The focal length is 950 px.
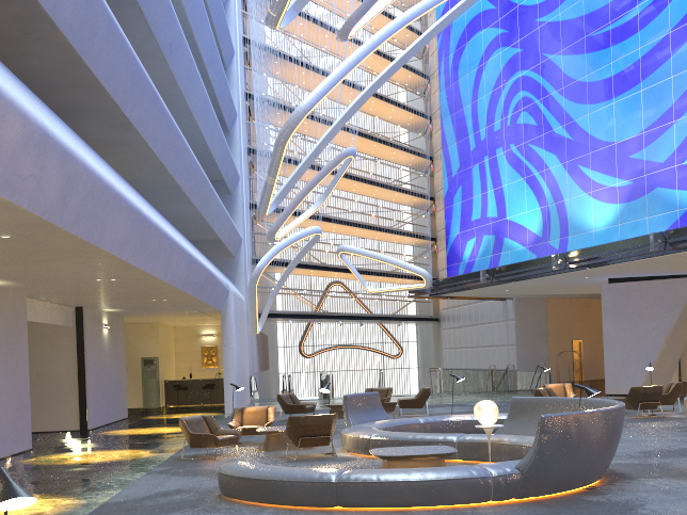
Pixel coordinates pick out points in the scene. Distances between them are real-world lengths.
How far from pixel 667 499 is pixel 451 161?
31.7 meters

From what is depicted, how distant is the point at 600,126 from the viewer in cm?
3100

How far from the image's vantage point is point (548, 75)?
111 ft

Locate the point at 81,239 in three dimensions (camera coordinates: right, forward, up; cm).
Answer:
(-350, 1267, 24)

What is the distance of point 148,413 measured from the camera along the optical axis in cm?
3376

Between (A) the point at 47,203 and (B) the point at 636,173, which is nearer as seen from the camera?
(A) the point at 47,203

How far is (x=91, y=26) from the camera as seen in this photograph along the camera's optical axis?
13.2 m

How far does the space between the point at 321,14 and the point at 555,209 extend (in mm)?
22882

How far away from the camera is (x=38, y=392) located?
84.7 feet

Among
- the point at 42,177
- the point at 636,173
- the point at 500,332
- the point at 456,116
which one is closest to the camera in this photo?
the point at 42,177

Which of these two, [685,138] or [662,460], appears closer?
[662,460]

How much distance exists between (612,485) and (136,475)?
24.4 ft

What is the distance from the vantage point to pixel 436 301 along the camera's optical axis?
198 ft

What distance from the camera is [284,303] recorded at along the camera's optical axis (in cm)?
4607

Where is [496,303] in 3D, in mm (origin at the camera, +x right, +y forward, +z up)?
(7911, 48932, -2388)

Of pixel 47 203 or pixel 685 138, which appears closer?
pixel 47 203

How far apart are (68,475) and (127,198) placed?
470 cm

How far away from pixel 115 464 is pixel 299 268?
31057mm

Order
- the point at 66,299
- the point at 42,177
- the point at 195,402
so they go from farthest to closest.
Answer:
the point at 195,402 → the point at 66,299 → the point at 42,177

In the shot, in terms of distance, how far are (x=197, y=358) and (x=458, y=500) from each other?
3341 cm

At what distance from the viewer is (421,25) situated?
6181 centimetres

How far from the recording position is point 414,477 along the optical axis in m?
10.3

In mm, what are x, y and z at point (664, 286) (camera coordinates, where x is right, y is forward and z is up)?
(10995, 32586, -1005)
